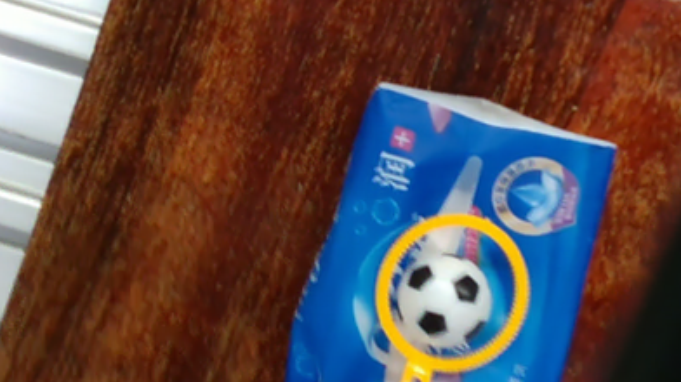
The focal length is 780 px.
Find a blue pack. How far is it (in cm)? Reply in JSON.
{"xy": [433, 323], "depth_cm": 28.3}
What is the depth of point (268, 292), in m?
0.341
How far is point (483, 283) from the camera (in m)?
0.292
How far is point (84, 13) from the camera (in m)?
0.347
